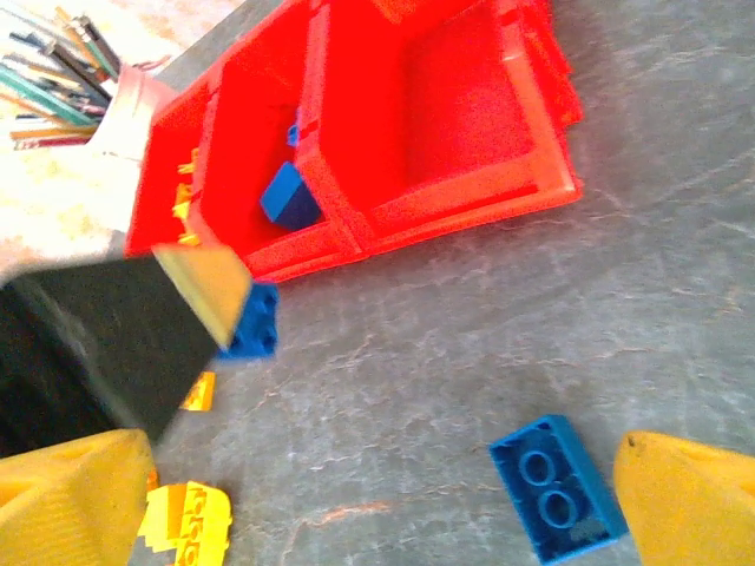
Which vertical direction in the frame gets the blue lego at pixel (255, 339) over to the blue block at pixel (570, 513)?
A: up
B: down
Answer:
B
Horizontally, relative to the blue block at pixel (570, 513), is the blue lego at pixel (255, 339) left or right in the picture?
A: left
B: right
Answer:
A
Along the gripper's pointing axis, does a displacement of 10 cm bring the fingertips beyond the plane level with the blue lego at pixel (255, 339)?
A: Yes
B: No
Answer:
A
